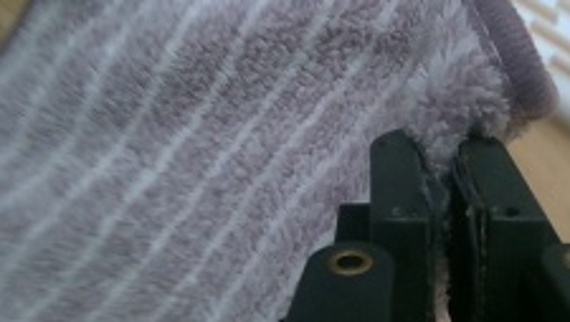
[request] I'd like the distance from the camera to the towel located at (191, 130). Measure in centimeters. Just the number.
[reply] 15.7
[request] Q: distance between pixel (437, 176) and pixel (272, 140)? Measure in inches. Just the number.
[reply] 2.2
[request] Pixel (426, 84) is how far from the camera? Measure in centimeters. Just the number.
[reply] 10.1
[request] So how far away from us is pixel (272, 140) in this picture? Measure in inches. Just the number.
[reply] 5.5
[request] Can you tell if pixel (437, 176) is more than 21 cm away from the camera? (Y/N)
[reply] N
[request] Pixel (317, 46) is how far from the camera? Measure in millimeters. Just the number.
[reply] 130
